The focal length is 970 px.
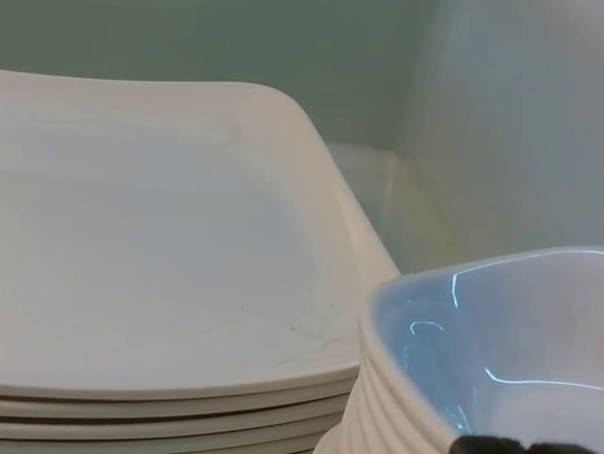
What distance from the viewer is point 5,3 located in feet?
1.747

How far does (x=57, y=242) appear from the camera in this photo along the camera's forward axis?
341 mm

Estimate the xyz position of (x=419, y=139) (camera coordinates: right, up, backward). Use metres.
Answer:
(0.064, 0.048, -0.556)

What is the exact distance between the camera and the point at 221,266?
348mm

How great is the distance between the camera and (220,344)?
0.309m

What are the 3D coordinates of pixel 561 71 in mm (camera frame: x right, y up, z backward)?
(106, 64, -424)

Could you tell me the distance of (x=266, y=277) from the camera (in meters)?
0.346

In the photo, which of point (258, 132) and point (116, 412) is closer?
point (116, 412)

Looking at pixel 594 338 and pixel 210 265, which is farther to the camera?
pixel 210 265

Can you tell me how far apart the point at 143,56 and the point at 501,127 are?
0.210 meters

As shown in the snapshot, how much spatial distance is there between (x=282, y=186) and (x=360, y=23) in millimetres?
194

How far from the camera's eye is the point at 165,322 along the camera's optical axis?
313 mm

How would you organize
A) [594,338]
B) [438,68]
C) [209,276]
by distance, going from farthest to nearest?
[438,68]
[209,276]
[594,338]

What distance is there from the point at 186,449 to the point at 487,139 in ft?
0.799

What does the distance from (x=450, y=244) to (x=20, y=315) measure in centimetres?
24.8

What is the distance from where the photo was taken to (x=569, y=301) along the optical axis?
0.247 meters

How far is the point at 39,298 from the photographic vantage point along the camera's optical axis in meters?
0.311

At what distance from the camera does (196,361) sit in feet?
0.982

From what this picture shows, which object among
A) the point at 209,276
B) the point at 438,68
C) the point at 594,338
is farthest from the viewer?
the point at 438,68

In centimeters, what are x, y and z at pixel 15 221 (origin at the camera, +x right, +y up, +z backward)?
(-10.5, 0.2, -34.7)

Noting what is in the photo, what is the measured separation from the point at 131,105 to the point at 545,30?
0.599 feet

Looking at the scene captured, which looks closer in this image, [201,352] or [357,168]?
[201,352]

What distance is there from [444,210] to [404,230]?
0.078 feet
